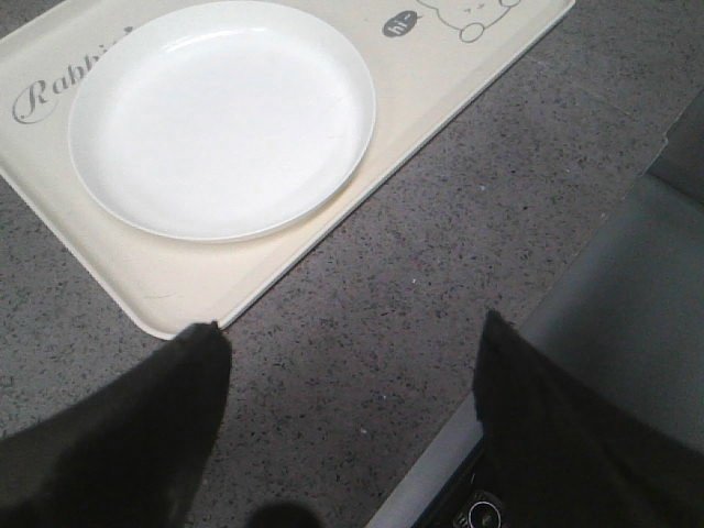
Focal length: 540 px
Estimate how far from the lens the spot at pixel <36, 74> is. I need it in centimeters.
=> 37.2 centimetres
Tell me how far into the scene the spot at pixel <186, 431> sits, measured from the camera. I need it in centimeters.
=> 9.5 centimetres
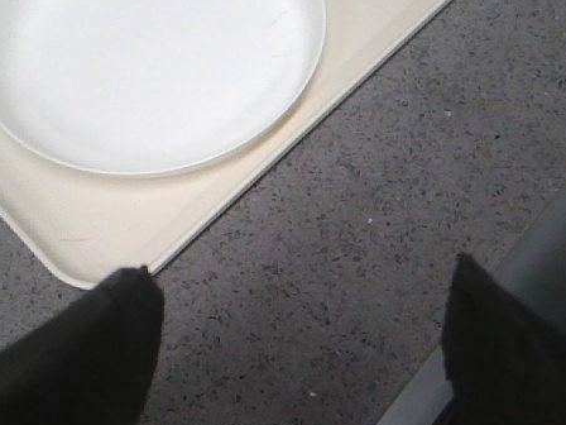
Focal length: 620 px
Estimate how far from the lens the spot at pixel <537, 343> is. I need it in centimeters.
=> 8.6 centimetres
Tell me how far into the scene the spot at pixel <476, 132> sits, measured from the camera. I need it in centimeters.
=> 31.5 centimetres
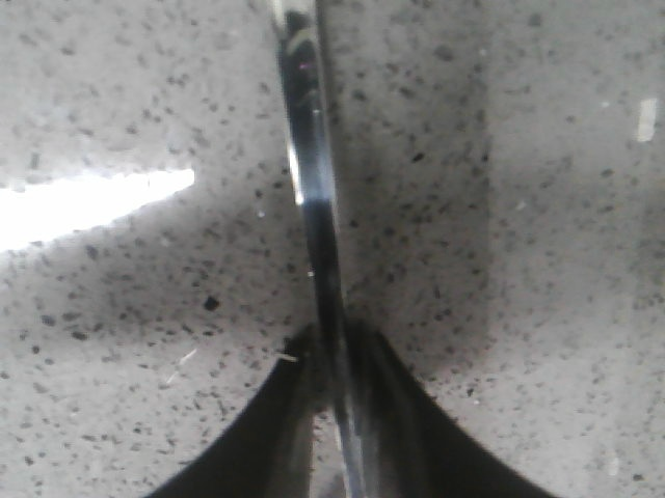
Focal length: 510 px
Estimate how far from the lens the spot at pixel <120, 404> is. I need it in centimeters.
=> 12.1 centimetres
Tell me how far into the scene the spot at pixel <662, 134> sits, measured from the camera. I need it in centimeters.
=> 11.5 centimetres
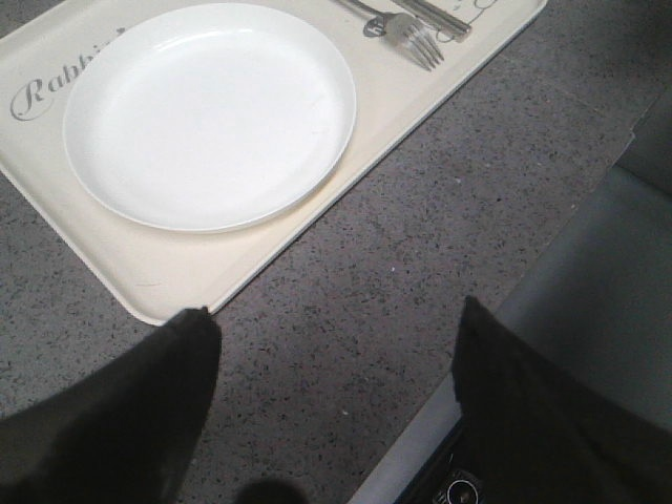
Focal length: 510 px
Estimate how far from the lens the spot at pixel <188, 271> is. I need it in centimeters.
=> 29.7 centimetres
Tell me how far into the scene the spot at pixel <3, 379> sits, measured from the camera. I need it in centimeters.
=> 27.2 centimetres
